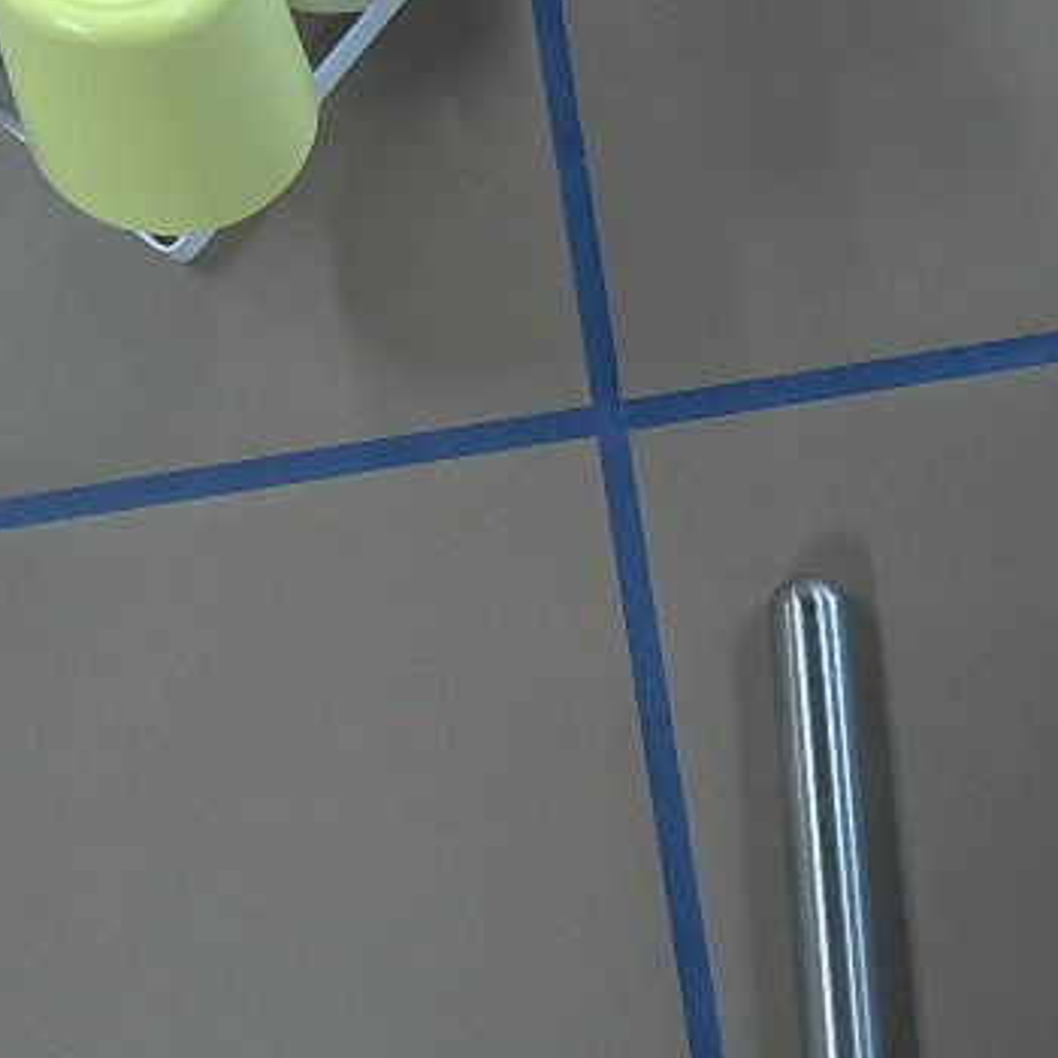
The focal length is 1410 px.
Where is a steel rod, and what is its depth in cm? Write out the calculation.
Location: (832, 884)
Endpoints: (794, 884), (869, 879)
Apparent size = sqrt((869 - 794)**2 + (884 - 879)**2) = 75 px
Real size ~ 2.2 cm
Distance = focal length * real size / apparent size = 1410 * 2.2 / 75 = 41.4 cm
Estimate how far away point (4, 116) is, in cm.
45.7
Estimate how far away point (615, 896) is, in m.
0.43
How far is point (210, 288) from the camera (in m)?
0.46
